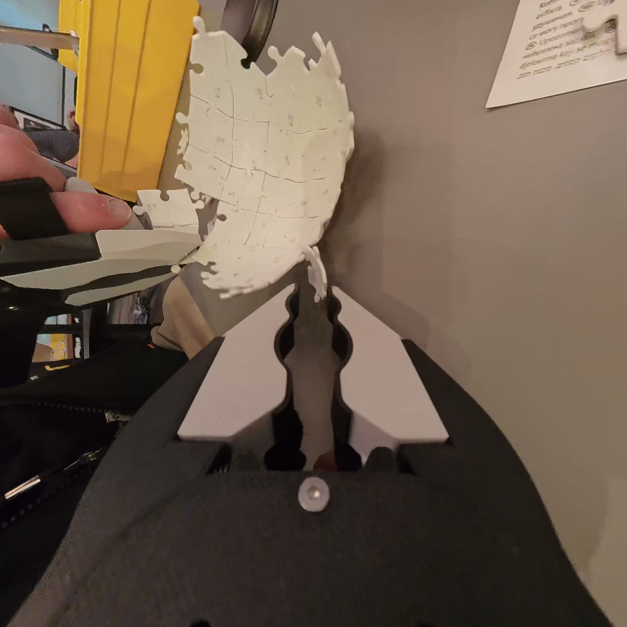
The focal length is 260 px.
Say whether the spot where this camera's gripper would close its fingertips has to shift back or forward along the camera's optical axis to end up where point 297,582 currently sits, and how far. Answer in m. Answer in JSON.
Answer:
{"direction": "back", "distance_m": 0.113}

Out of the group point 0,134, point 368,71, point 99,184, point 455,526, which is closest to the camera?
point 455,526

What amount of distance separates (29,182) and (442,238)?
189 mm

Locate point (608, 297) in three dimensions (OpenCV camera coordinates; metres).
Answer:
(0.091, -0.005, 0.081)

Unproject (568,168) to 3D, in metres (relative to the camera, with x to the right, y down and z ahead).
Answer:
(0.086, -0.049, 0.088)

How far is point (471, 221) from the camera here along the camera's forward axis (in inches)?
4.28

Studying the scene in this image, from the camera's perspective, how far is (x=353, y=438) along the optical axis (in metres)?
0.073

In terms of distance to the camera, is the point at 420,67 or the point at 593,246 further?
the point at 420,67

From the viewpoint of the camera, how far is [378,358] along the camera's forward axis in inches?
3.41

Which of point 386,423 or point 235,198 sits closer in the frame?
point 386,423

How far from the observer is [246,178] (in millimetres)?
167

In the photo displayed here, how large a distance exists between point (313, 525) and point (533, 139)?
0.137 metres

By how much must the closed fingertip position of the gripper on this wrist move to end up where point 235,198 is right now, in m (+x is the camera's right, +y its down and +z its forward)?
(-0.052, -0.061, 0.019)

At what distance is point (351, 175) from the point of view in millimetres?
154

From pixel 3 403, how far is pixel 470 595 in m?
0.269

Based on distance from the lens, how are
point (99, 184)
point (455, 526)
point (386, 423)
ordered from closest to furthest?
point (455, 526)
point (386, 423)
point (99, 184)

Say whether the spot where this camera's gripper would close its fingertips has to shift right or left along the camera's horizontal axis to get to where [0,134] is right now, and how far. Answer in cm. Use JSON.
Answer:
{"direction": "left", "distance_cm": 14.1}

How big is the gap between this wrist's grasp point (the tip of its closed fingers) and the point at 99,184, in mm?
455

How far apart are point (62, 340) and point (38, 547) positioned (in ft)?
9.411

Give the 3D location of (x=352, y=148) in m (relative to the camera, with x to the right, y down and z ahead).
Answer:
(0.019, -0.081, 0.129)

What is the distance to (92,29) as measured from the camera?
0.294 m

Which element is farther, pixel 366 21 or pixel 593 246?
pixel 366 21

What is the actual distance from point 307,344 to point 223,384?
104mm

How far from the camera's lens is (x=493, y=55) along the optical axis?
0.341ft

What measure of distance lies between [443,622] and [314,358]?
0.138 m

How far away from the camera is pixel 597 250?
83mm

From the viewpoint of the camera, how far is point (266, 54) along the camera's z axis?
22.1 centimetres
